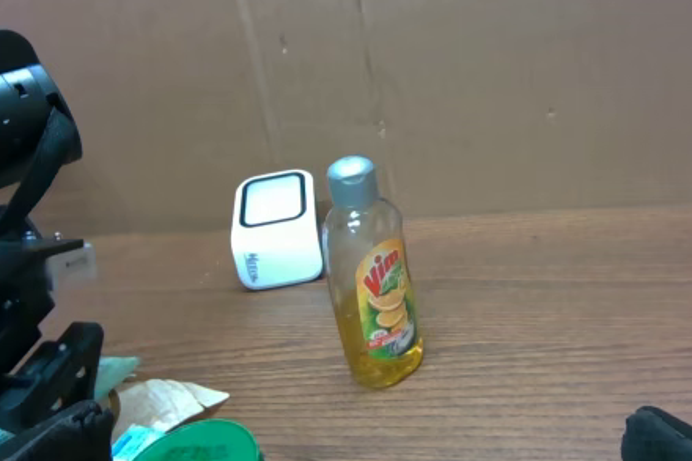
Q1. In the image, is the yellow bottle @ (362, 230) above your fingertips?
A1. yes

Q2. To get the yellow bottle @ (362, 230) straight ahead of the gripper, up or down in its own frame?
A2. down

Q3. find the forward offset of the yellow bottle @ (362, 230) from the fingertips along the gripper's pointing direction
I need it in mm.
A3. 232 mm

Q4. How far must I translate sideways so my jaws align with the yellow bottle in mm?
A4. left: 13 mm

